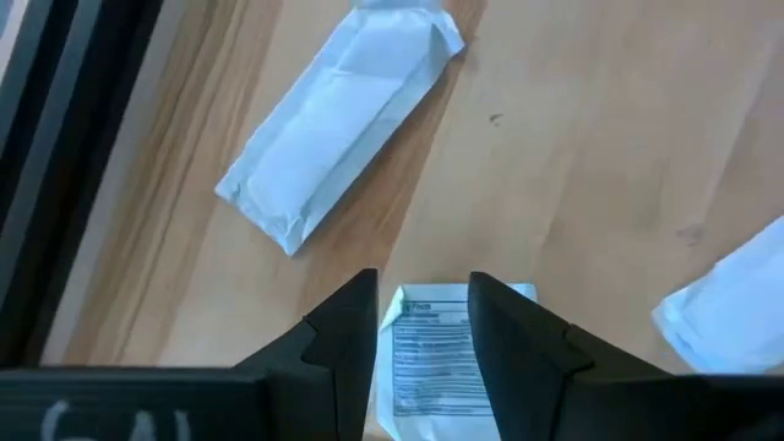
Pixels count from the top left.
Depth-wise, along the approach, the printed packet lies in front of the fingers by 1 cm.
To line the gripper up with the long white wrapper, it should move 3 cm to the left and 4 cm up.
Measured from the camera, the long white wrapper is 12 cm away.
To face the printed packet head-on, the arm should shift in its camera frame down.
